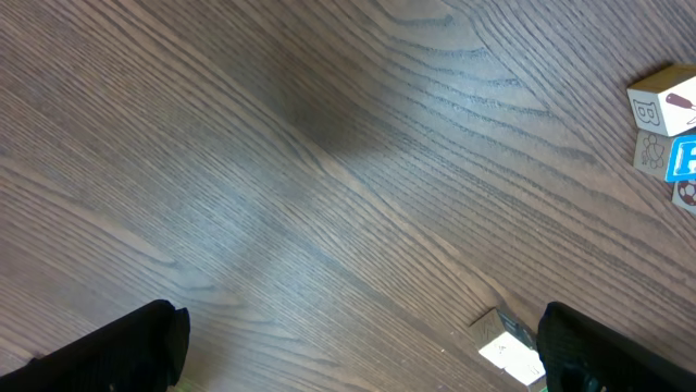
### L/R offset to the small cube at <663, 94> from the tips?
right by 185 millimetres

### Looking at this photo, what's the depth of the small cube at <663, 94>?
roughly 206 millimetres

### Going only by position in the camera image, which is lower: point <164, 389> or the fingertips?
point <164, 389>

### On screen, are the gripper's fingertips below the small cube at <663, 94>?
yes

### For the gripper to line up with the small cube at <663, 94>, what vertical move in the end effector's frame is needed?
up by 36 millimetres

